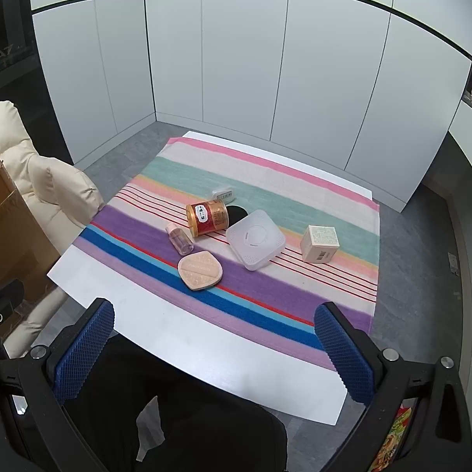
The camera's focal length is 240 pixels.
### Someone faces the lens and wants the small cream carton cube located at (320,242). Starting from the pink cap located at (171,228), which way should they reach, their left or right?
Left

### To keep the small cream carton cube located at (320,242) in view, which half of the photo should you cover, the left or right?
Left

